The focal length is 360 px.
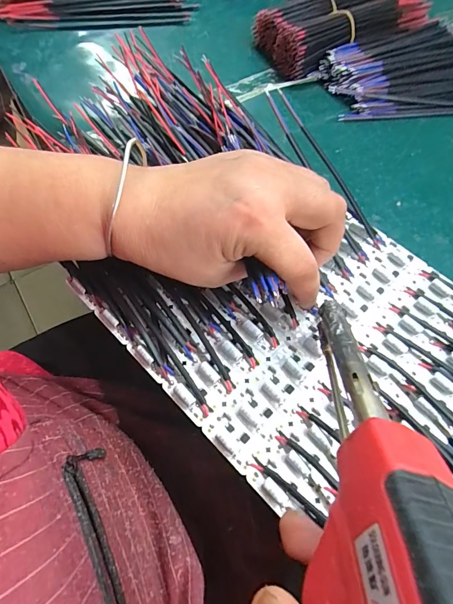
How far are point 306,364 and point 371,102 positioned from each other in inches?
10.70

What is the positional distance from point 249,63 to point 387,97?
0.485 ft

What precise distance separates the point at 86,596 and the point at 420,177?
37.2 cm

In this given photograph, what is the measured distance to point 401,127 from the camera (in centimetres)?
34.5

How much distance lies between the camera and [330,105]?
0.353m

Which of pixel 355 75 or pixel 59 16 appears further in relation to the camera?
pixel 59 16

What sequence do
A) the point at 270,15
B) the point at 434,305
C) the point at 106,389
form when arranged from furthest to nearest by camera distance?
the point at 270,15 > the point at 106,389 > the point at 434,305

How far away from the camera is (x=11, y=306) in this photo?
1031 millimetres

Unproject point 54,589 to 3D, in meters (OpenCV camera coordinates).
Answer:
(-0.072, 0.120, 0.146)

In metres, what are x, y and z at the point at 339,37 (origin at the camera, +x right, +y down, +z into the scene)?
(0.111, -0.263, 0.356)

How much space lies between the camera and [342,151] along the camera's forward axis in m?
0.323

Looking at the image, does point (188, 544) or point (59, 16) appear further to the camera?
point (59, 16)

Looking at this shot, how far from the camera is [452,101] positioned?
14.19 inches

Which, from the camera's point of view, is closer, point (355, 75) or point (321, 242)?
point (321, 242)

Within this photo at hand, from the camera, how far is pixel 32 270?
1.039 meters

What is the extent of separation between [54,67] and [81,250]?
27.2 cm

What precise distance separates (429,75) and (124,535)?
1.575 feet

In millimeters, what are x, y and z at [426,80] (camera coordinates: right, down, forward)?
(199, -221, 362)

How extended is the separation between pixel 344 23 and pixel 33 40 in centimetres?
32.6

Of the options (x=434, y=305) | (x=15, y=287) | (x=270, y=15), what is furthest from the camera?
(x=15, y=287)

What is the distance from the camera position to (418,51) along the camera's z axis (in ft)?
1.187

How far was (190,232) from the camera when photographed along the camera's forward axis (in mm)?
181

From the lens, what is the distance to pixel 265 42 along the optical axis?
38.1 centimetres
